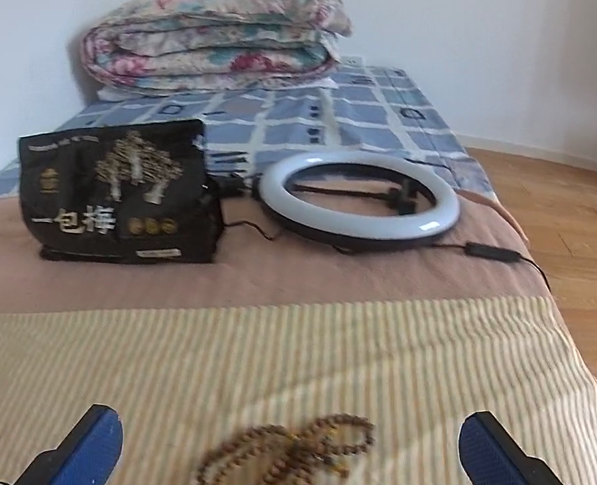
### Which would the camera see as farther away: the point at (466, 453) or the point at (213, 393)?
the point at (213, 393)

### Is it more than 12 cm from the camera to the point at (590, 391)?
yes

### Estimate the distance from the camera to the point at (268, 368). Report lengths in cm.
~30.4 cm

